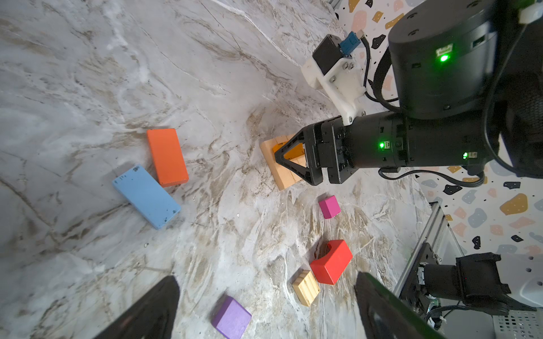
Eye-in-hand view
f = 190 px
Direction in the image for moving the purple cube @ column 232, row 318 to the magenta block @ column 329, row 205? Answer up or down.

Up

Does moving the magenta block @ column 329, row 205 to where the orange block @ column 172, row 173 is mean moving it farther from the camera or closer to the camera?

Closer

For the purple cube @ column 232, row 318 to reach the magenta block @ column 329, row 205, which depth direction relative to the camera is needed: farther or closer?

Farther

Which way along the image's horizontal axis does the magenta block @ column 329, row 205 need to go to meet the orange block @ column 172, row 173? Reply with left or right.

Left

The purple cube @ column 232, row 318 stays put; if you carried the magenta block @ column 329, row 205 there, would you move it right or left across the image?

Left

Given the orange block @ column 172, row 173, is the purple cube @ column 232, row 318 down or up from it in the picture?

Down

